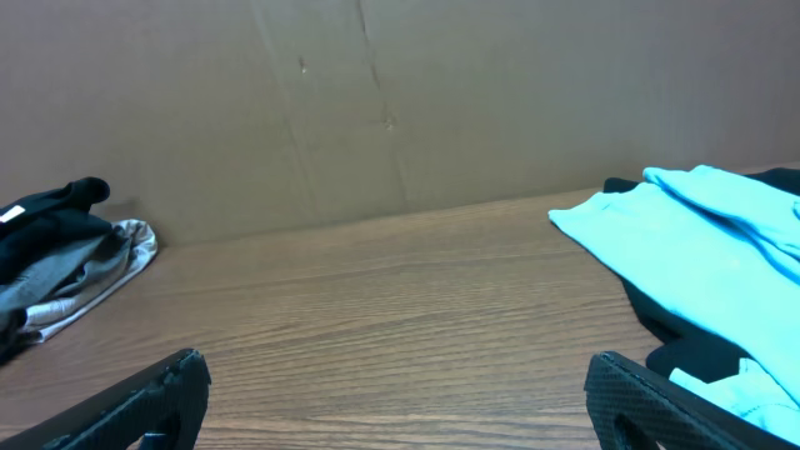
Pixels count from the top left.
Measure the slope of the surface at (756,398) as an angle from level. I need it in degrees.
33°.
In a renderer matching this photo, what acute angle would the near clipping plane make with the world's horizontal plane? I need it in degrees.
65°.
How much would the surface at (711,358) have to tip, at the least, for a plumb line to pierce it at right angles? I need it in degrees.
3°.
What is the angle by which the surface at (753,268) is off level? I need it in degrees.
2°.
